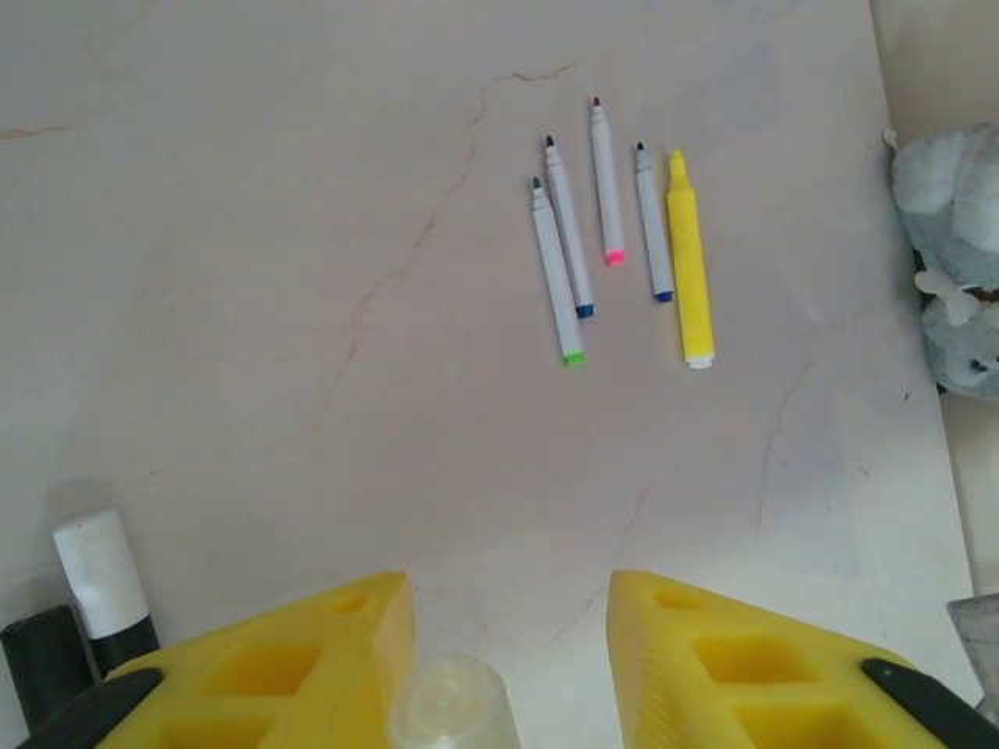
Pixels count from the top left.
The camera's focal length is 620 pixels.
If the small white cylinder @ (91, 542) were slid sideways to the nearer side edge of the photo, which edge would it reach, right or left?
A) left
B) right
A) left
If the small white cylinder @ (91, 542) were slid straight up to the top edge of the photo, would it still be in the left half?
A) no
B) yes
B) yes
